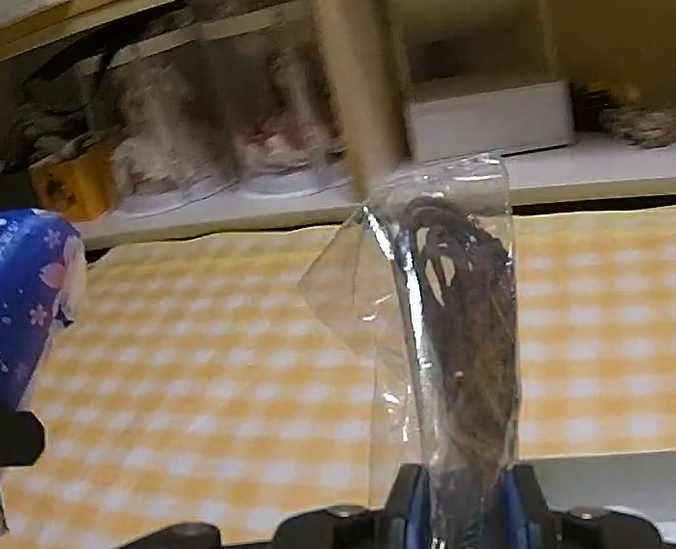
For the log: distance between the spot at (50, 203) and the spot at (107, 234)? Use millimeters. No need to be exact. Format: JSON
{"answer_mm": 149}
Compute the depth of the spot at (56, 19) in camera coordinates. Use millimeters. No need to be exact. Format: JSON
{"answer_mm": 732}
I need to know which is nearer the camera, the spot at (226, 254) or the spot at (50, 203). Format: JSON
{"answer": "spot at (226, 254)"}
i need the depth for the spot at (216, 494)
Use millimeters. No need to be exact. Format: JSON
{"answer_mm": 455}
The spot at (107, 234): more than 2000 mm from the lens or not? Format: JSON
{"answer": false}
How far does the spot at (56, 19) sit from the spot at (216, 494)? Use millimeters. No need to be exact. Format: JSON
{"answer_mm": 565}
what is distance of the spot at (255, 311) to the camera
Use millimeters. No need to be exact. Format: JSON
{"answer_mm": 635}
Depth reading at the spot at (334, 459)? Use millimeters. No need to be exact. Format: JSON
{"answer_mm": 456}
